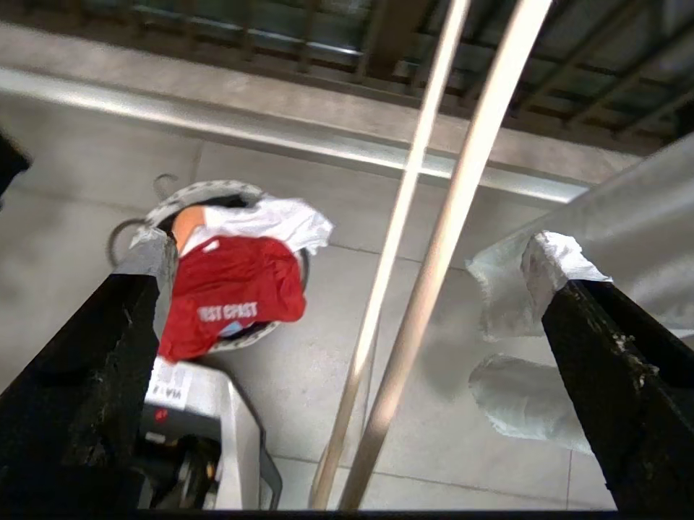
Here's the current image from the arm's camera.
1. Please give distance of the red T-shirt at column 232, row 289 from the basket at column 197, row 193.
231mm
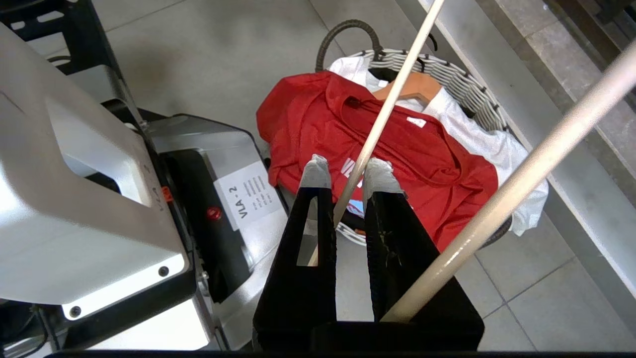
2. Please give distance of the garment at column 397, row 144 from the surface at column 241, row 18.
717mm
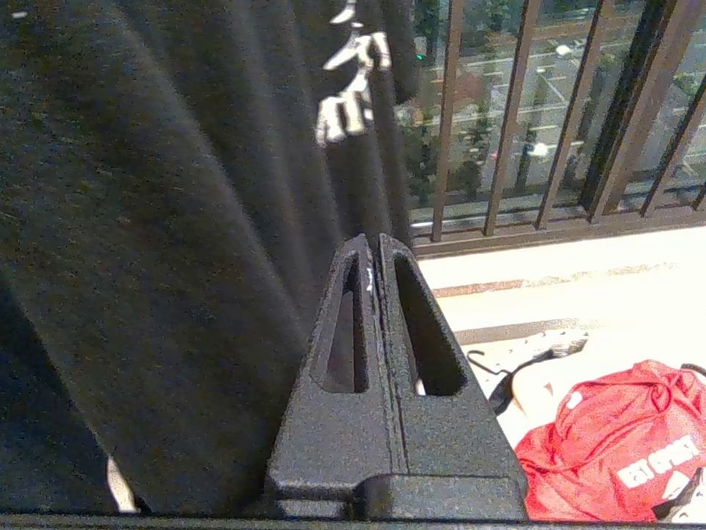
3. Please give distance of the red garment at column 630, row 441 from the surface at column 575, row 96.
633mm
